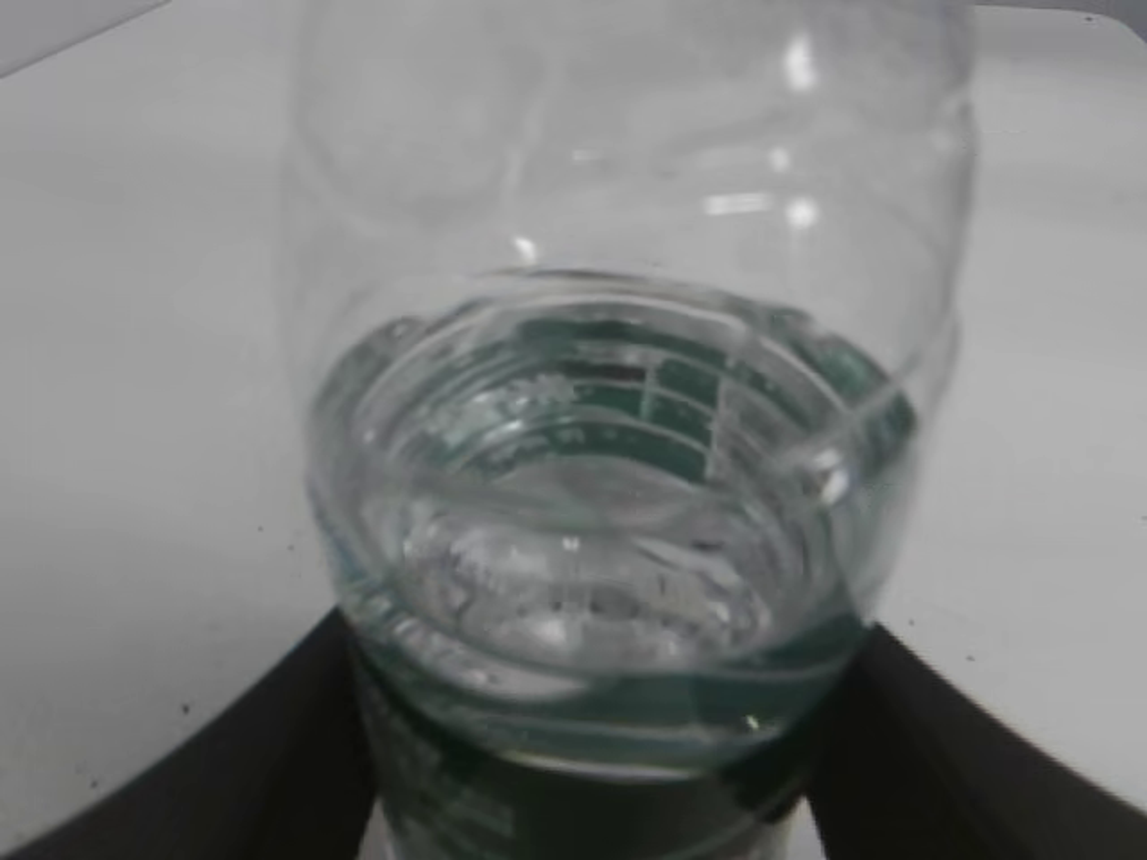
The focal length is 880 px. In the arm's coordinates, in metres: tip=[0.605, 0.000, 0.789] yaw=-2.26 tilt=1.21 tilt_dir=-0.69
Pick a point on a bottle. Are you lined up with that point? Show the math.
Bottle: at (628, 466)
Going straight down, the gripper lands at: (591, 789)
Error right in the image ≈ 0.008 m
Error up in the image ≈ 0.072 m
Image right, in the arm's axes = (cos(yaw), sin(yaw)) = (cos(-2.26), sin(-2.26)) = (-0.636, -0.772)
Image up, in the arm's axes = (-sin(yaw), cos(yaw)) = (0.772, -0.636)
Move = error right · image right + error up · image up = 0.008 · (-0.636, -0.772) + 0.072 · (0.772, -0.636) = (0.050, -0.052) m
Goal = tip + move = (0.605, 0.000) + (0.050, -0.052) = (0.655, -0.052) m
Distance to move = √(0.050² + (-0.052)²) = 0.072 m
Lined up (within 0.02 m)? 0.072 ≥ 0.02, so no
